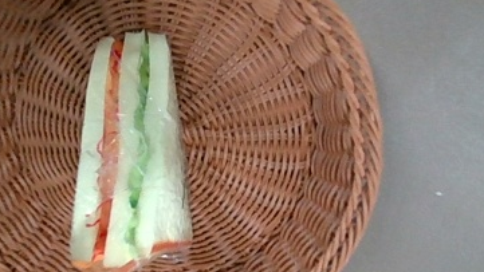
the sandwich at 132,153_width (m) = 0.063
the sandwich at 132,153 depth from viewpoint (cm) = 29.0
